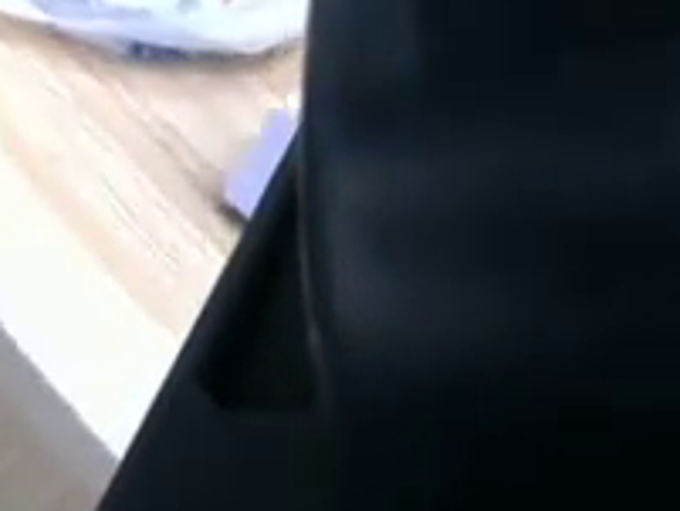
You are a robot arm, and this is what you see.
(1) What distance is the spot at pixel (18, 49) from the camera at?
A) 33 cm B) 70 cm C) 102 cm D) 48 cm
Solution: D)
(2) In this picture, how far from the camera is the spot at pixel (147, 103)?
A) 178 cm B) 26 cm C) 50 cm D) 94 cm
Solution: C)
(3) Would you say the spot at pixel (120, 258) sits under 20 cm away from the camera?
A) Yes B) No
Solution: B)
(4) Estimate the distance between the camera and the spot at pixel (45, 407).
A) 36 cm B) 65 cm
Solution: A)
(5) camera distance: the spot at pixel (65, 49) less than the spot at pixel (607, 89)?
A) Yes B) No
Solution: B)
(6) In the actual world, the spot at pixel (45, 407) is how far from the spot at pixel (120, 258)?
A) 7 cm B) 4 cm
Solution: A)
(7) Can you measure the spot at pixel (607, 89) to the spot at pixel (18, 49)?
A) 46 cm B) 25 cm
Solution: A)
